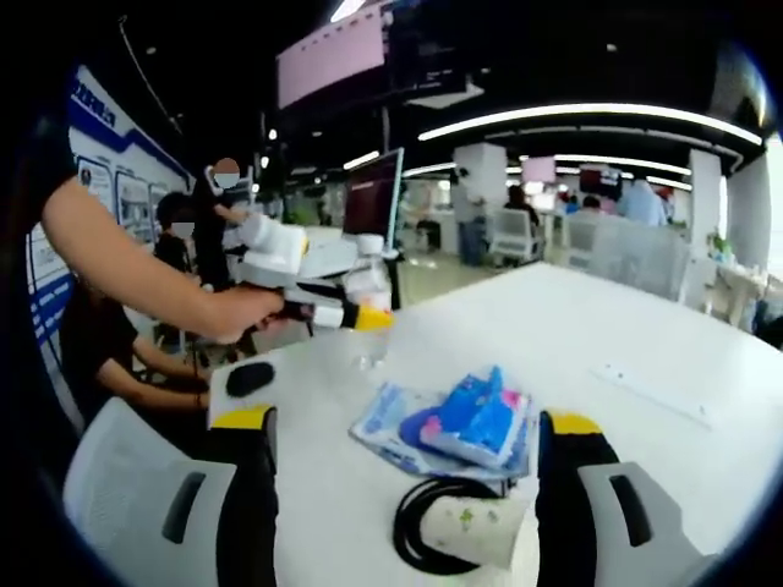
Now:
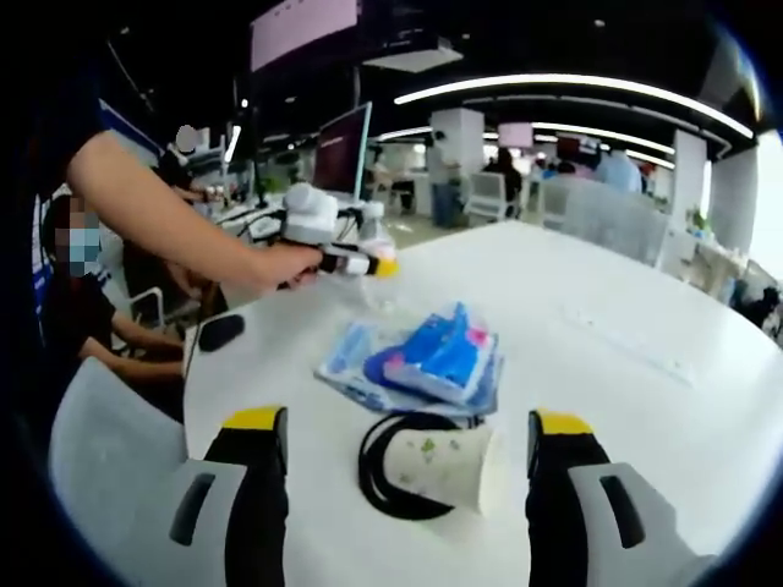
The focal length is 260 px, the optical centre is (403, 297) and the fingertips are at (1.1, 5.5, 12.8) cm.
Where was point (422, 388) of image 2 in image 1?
[458, 453]
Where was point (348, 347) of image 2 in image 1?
[383, 408]
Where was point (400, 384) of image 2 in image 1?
[437, 448]
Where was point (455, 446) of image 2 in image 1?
[493, 518]
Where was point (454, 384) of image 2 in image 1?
[489, 450]
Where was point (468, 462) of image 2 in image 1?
[505, 533]
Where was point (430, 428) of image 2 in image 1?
[466, 496]
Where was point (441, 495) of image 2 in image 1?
[475, 558]
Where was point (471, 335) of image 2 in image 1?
[506, 397]
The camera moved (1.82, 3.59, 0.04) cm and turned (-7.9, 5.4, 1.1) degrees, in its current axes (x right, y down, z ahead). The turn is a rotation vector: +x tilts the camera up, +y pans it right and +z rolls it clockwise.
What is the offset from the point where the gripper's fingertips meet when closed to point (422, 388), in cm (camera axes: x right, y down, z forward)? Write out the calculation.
Match in image 1: (458, 453)
Lens distortion: too large to triangulate
Depth: about 25.3 cm
Right of the camera: about 2.0 cm
Down from the camera: about 9.3 cm
Offset = (right, down, depth) - fingertips = (2.0, 9.3, 25.3) - (1.1, 5.5, 12.8) = (0.9, 3.8, 12.5) cm
If I closed now, would that point be between the fingertips? no
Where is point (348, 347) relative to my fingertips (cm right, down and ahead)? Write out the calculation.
Match in image 1: (383, 408)
Lens distortion: too large to triangulate
Depth: about 33.5 cm
Right of the camera: about -7.3 cm
Down from the camera: about 6.8 cm
Offset = (right, down, depth) - fingertips = (-7.3, 6.8, 33.5) - (1.1, 5.5, 12.8) = (-8.4, 1.3, 20.7) cm
If I closed now, would that point be between the fingertips? no
